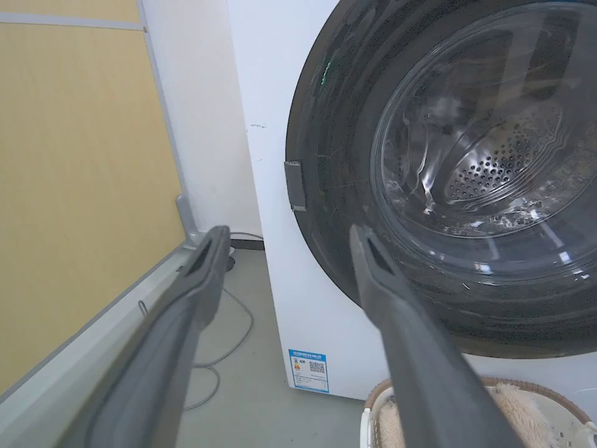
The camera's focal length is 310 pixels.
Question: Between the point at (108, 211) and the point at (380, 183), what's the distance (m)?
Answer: 0.753 meters

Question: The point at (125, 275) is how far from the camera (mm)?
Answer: 894 millimeters

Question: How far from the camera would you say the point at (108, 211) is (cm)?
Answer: 81.5 centimeters

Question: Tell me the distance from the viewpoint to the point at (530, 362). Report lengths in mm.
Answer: 431 millimeters

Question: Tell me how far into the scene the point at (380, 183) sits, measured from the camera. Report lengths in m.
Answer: 0.391 meters

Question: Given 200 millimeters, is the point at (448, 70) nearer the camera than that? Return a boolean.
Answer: false

